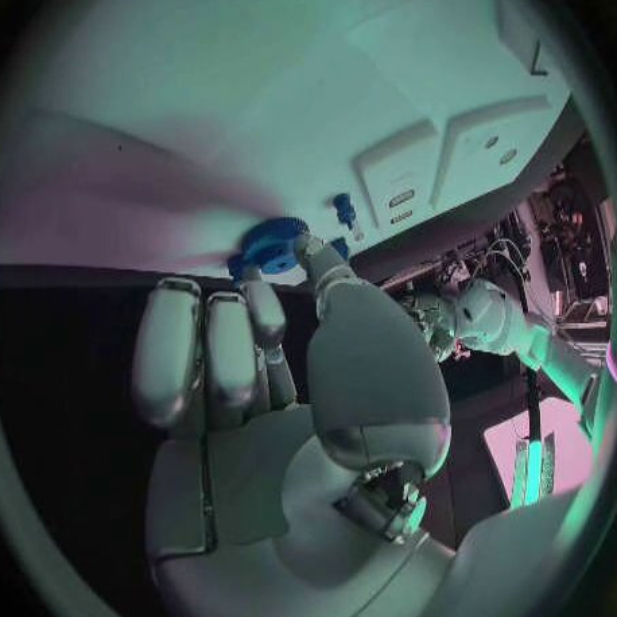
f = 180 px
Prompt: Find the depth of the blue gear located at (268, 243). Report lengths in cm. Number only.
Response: 12.7

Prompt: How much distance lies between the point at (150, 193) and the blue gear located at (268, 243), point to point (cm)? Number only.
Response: 8.3

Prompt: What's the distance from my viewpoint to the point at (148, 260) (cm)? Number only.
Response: 10.2

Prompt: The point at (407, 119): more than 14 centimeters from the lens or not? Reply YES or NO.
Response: NO

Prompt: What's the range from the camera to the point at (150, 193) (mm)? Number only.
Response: 59

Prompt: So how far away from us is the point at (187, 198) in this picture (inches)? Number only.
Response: 3.0

